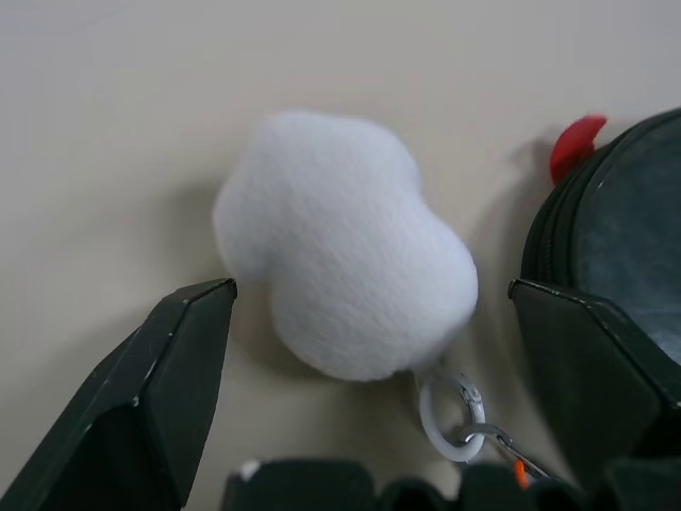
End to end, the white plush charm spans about 2.6 in.
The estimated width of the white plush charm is 1.7 in.
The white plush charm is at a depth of 3.4 in.
